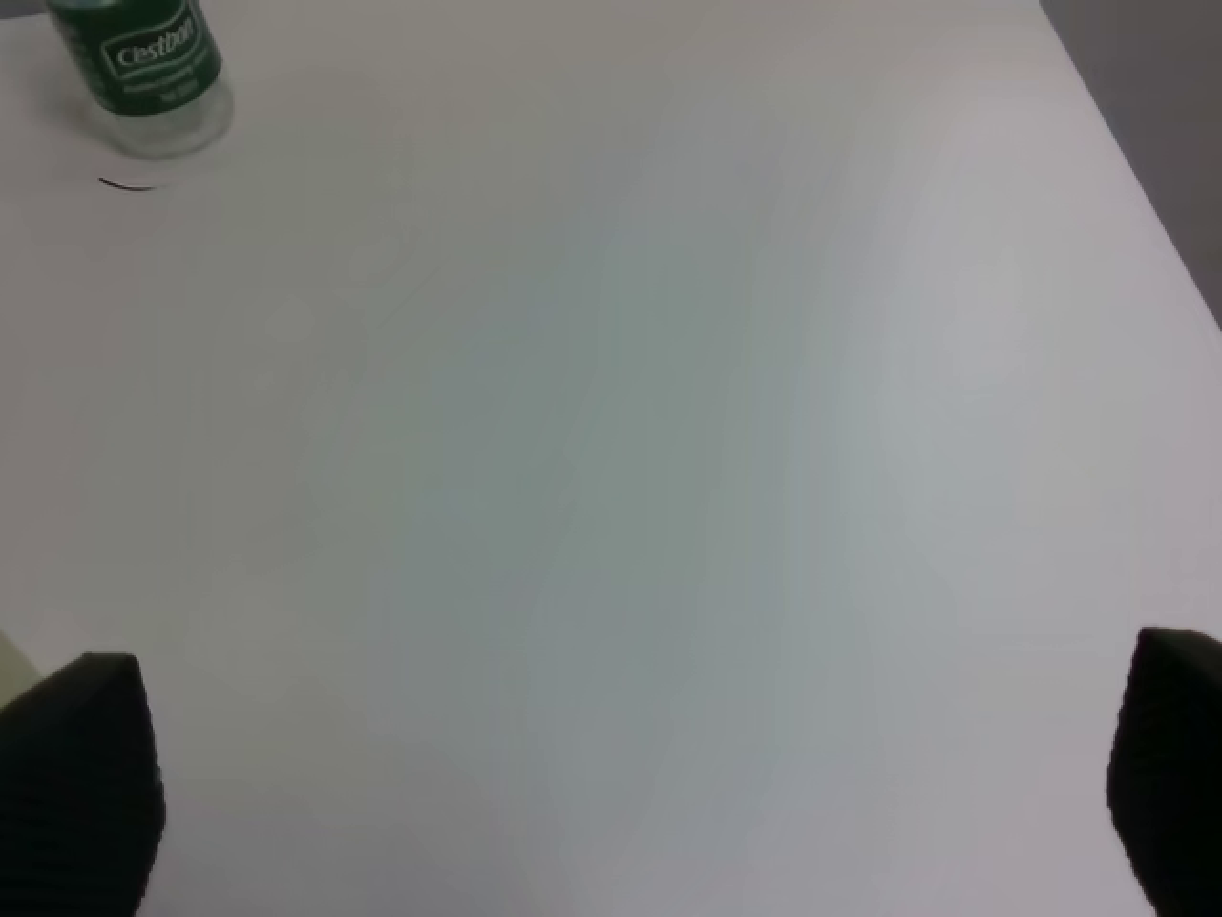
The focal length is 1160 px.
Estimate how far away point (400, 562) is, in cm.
37.4
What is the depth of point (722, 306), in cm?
44.9
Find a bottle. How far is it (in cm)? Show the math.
Pixel: (147, 121)
Edge pixels: (86, 91), (211, 34)
Size in the image = sqrt((211 - 86)**2 + (91 - 34)**2) = 137 px
Actual size ~ 5.4 cm
Depth = focal length * actual size / size in the image = 1160 * 5.4 / 137 = 45.7 cm
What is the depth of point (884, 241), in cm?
47.4
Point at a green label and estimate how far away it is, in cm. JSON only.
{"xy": [132, 56], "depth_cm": 45.0}
